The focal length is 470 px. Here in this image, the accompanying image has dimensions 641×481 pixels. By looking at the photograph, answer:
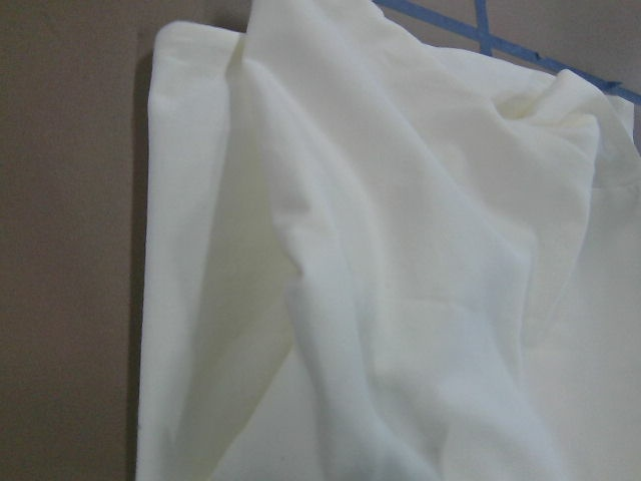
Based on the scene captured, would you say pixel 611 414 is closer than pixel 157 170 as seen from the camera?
No

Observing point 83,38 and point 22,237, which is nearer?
point 22,237

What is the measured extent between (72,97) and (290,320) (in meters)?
0.116

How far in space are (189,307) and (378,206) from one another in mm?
92

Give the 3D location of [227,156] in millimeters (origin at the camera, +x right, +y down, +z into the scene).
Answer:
(-38, -35, 190)

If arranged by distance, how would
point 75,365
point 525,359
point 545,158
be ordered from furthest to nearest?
point 545,158
point 525,359
point 75,365

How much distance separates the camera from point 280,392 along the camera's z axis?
17.6 cm

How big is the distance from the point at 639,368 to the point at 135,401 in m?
0.283

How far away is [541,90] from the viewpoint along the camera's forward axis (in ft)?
0.956

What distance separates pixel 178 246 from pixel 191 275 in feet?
0.039

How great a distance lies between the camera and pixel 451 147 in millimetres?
246

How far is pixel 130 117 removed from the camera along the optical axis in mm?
178

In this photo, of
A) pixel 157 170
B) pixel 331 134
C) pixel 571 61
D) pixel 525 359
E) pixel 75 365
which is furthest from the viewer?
pixel 571 61

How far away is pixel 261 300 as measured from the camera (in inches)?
7.24

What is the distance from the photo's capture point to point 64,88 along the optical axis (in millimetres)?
170

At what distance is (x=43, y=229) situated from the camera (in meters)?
0.157

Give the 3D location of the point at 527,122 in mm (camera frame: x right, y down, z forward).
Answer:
(122, -71, 275)

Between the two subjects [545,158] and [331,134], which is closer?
[331,134]

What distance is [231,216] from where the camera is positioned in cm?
18.6

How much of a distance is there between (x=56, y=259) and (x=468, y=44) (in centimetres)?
24.7

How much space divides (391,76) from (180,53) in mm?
104

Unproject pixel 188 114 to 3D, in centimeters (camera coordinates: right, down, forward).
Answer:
(-5.3, -5.2, 18.8)

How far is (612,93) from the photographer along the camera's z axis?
33.9 centimetres
